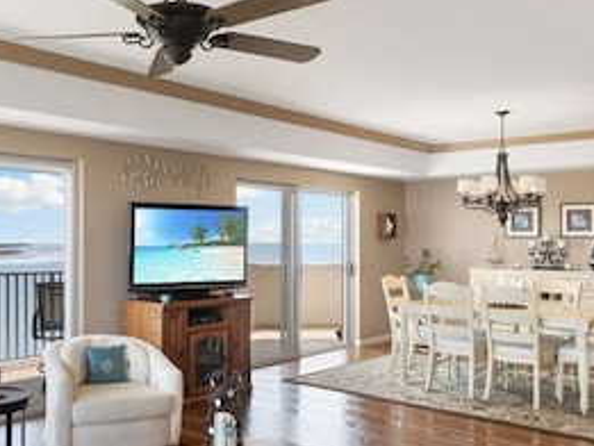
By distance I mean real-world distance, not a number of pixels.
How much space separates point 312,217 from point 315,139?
5.94 feet

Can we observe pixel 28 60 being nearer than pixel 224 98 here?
Yes

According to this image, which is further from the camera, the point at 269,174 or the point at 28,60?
the point at 269,174

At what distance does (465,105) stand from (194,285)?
284 cm

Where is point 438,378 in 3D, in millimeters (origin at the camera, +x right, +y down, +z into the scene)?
(1242, 1424, 6374)

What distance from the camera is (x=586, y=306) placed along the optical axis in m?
6.76

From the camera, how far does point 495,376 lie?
6.18 metres

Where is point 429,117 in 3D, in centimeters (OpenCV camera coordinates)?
(122, -101, 675)

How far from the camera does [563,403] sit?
5.61 m

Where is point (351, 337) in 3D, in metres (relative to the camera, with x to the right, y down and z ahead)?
(0.62, 1.41, 8.40)

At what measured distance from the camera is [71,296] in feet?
16.9

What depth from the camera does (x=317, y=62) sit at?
4644 millimetres

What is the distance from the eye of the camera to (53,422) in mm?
3733

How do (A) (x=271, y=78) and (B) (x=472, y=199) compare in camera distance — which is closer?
(A) (x=271, y=78)

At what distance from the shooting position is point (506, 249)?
8726 mm

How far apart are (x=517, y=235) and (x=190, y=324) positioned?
477cm

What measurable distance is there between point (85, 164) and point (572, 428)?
400 centimetres

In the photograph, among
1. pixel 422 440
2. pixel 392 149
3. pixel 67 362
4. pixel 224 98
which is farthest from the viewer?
pixel 392 149

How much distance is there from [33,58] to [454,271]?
21.0 ft

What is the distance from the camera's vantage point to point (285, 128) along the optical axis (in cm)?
625

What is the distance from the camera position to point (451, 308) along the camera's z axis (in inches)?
223

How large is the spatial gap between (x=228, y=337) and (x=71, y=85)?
101 inches

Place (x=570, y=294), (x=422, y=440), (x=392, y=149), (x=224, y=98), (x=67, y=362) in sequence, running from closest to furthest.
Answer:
(x=67, y=362)
(x=422, y=440)
(x=224, y=98)
(x=570, y=294)
(x=392, y=149)
